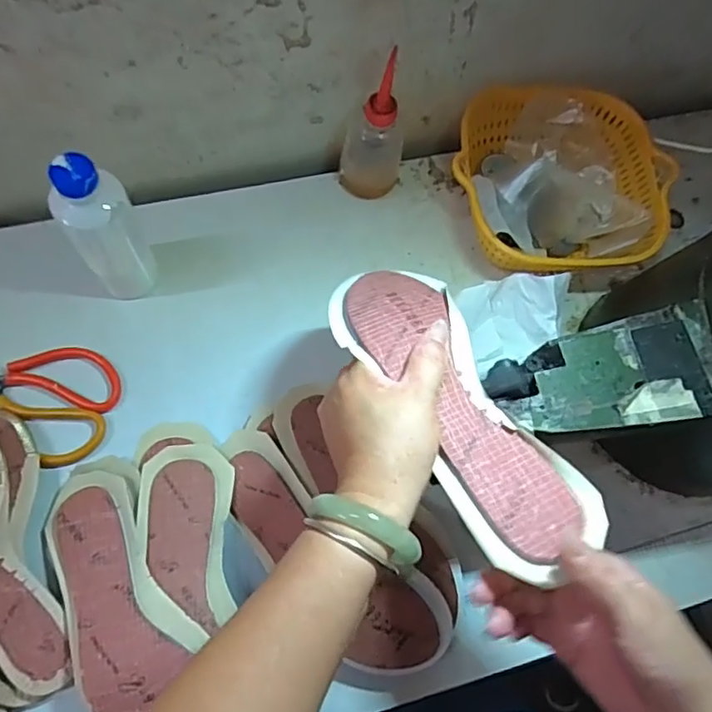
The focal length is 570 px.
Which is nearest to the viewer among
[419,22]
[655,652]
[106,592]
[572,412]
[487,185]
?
[655,652]

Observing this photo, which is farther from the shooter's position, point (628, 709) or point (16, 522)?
point (16, 522)

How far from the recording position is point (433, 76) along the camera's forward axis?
555mm

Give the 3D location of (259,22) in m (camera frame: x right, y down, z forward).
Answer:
(-0.077, -0.265, 0.450)

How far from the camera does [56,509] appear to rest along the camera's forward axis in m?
0.489

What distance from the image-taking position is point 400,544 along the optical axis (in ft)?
1.034

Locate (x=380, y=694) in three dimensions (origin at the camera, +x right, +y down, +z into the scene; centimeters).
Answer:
(2.1, 28.7, 48.2)

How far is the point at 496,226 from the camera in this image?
0.527 metres

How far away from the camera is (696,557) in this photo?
1.765ft

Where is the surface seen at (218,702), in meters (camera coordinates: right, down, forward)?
(-0.063, 0.159, 0.261)

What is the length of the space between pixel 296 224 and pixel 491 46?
253mm

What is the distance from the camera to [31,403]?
51.8 centimetres

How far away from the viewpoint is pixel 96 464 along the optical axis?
19.74 inches

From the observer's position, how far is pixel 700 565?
0.536 metres

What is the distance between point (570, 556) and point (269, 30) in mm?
442

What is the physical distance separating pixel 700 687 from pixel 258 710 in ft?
0.739

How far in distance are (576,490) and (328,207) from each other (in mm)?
392

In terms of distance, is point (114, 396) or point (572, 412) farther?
point (114, 396)

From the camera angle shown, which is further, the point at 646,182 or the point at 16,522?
the point at 646,182

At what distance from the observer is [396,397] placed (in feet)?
1.110

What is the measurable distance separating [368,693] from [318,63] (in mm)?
548

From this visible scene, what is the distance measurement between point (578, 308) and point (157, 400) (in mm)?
443

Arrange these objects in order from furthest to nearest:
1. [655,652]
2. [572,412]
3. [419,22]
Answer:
[419,22]
[572,412]
[655,652]
